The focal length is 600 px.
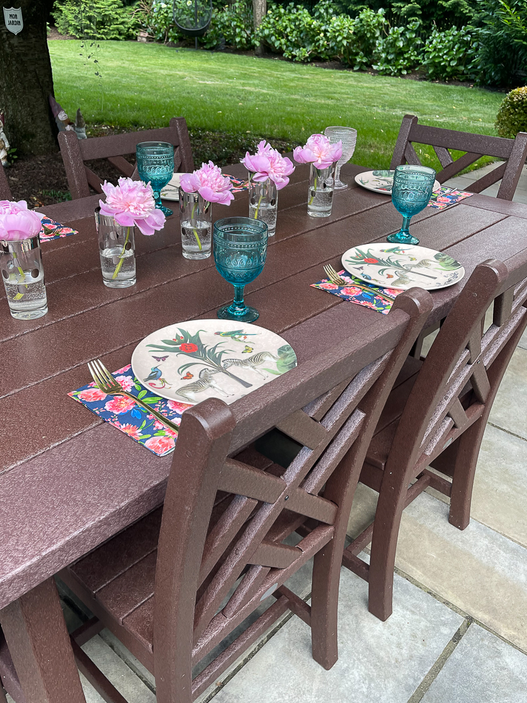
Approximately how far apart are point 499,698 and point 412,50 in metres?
12.3

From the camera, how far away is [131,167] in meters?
2.26

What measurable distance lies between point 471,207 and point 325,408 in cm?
151

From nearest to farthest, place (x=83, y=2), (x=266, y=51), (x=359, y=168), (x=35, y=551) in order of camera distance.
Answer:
(x=35, y=551) < (x=359, y=168) < (x=83, y=2) < (x=266, y=51)

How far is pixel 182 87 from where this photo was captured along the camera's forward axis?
8945 millimetres

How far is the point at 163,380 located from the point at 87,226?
0.89m

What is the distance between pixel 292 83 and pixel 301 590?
9.74 m

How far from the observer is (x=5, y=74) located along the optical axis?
426cm

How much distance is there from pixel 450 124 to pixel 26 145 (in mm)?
4926

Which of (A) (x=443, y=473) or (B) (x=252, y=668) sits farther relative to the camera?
(A) (x=443, y=473)

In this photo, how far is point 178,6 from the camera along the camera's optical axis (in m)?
13.0

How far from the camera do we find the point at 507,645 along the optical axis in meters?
1.48

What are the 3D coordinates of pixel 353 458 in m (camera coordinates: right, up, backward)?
(0.16, -0.19, -1.09)

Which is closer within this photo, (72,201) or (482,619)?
(482,619)

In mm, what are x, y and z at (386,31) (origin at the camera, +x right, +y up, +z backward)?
(2446, 6370, -12135)

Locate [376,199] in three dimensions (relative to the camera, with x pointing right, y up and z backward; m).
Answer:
(0.40, 0.53, -2.14)

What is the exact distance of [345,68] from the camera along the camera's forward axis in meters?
12.0

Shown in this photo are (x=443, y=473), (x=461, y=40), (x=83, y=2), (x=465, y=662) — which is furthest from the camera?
(x=461, y=40)

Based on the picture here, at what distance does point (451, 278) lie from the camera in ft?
4.92

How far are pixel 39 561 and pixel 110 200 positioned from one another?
804mm

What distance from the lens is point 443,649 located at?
57.6 inches

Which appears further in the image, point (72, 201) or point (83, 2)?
point (83, 2)

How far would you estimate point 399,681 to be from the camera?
138 centimetres
